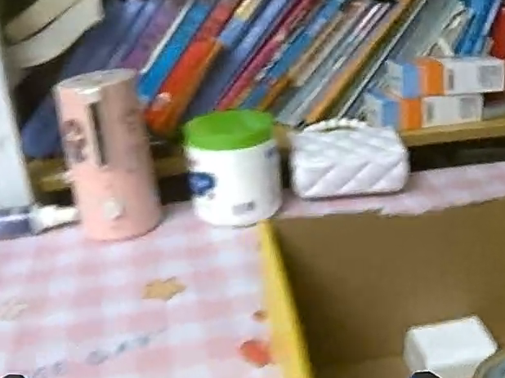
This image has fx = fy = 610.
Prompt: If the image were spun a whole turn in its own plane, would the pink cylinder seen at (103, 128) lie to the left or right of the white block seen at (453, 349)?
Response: left

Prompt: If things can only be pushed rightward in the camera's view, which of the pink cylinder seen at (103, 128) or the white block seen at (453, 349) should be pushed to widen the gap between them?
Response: the white block

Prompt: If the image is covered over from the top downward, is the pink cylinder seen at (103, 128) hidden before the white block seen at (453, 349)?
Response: yes

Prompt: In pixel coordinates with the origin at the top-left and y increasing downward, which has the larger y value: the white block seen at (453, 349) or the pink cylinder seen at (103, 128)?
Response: the white block

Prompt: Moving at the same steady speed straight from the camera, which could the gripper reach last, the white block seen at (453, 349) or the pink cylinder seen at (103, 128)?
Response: the pink cylinder

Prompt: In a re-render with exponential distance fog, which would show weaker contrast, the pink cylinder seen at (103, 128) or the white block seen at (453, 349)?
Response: the pink cylinder

